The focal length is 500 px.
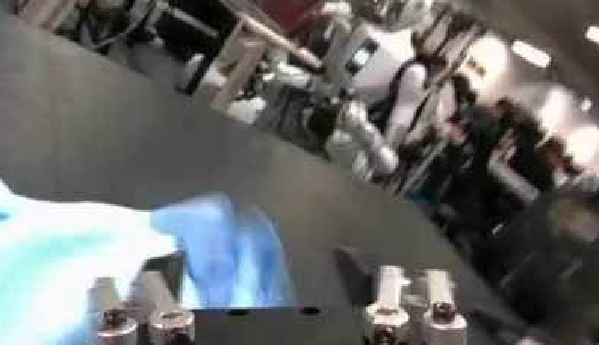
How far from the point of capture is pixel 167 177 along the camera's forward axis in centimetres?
41.9

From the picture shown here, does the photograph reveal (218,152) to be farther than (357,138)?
No

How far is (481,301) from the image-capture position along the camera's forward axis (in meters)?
0.702

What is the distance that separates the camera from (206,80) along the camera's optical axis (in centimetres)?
275.3

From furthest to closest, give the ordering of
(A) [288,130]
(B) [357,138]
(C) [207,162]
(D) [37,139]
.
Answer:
(A) [288,130]
(B) [357,138]
(C) [207,162]
(D) [37,139]

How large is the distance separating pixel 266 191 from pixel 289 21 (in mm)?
1381

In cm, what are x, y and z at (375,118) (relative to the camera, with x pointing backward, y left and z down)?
(-211.4, -31.3, -22.7)

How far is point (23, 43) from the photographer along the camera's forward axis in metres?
0.442

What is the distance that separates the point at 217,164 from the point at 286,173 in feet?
0.430

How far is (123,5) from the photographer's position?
208.7 cm

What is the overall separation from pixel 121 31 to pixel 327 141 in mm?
1029

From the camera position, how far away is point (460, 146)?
3908 mm

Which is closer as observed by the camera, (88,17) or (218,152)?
(218,152)

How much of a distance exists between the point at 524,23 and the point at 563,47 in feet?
1.582

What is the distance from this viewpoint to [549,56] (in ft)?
18.308

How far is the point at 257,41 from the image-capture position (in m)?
1.700

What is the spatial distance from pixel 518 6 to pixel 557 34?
1.682 ft

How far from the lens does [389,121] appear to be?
2.027 meters

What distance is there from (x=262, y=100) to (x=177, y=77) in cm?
63.7

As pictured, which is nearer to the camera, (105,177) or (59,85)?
(105,177)

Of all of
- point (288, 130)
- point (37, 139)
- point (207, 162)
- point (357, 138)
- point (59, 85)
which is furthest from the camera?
point (288, 130)

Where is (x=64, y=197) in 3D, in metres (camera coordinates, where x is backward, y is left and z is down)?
(-0.313, 0.155, 0.017)

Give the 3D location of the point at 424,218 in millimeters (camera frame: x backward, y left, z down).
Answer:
(-870, -207, 76)
